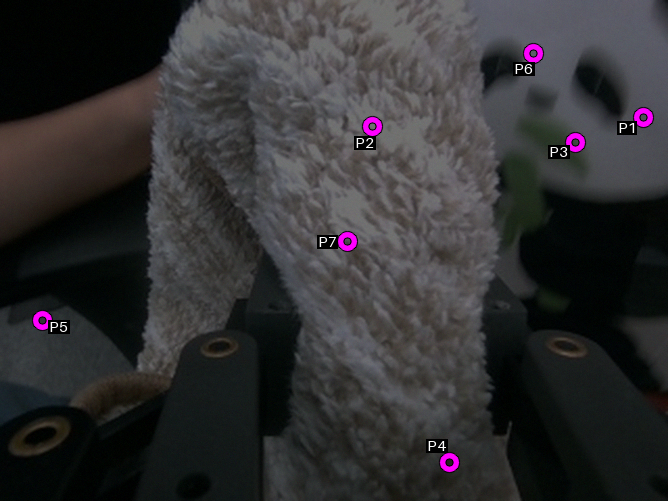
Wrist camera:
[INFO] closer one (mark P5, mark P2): mark P2
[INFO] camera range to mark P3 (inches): 5
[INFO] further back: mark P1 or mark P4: mark P1
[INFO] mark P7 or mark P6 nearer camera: mark P7
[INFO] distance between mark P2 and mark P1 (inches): 3
